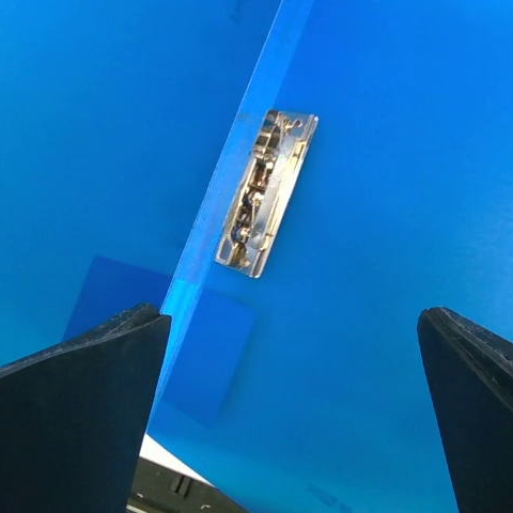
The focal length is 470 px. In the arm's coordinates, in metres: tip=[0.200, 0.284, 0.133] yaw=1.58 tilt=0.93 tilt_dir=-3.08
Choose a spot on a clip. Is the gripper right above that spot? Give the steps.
Clip: at (265, 193)
Going straight down, the gripper lands at: (308, 299)
Error right in the image ~ -0.026 m
Error up in the image ~ 0.063 m
Image right, in the arm's axes = (cos(yaw), sin(yaw)) = (cos(1.58), sin(1.58)) = (-0.009, 1.000)
Image up, in the arm's axes = (-sin(yaw), cos(yaw)) = (-1.000, -0.009)
Move = error right * image right + error up * image up = -0.026 * (-0.009, 1.000) + 0.063 * (-1.000, -0.009) = (-0.063, -0.027) m
Goal = tip + move = (0.200, 0.284) + (-0.063, -0.027) = (0.137, 0.257) m
Length of the move = sqrt((-0.063)**2 + (-0.027)**2) = 0.069 m
Lined up (within 0.02 m)? 0.069 >= 0.02, so no
